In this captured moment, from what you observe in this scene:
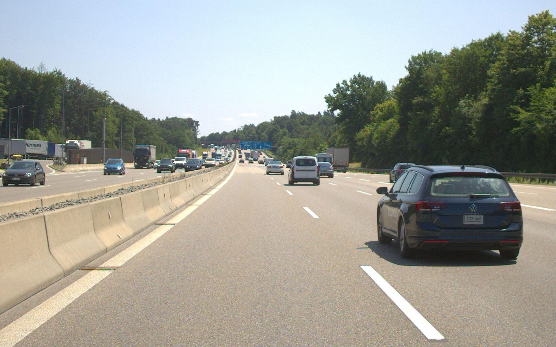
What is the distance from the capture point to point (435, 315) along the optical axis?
9956 mm

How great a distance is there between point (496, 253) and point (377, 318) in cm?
369

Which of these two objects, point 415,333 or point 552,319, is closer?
point 415,333

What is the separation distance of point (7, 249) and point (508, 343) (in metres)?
5.25

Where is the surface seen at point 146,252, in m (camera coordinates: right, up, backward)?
(-2.15, -1.37, -16.53)

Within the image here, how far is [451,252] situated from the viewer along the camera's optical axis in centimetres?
1309

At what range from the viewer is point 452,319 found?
9.59 metres

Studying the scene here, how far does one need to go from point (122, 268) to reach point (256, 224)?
9.85 metres

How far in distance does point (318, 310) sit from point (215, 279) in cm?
300

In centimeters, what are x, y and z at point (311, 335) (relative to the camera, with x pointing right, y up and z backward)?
(31, -145, -877)

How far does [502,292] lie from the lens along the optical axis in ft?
38.2

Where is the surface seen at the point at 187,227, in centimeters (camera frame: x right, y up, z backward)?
(-203, -131, -2266)

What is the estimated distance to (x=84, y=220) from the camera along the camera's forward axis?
48.6ft

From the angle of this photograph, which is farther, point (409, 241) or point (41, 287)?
point (409, 241)

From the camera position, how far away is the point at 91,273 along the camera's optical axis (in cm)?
1347

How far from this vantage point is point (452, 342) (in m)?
8.44

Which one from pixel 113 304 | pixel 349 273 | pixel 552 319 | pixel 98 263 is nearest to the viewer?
pixel 552 319

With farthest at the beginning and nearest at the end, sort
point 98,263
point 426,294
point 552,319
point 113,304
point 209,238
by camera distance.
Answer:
1. point 209,238
2. point 98,263
3. point 426,294
4. point 113,304
5. point 552,319

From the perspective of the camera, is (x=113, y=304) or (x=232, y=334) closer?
(x=232, y=334)

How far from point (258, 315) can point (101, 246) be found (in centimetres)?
605

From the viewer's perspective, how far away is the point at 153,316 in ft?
32.3

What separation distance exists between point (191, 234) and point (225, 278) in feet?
25.1

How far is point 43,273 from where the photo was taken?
38.2 feet
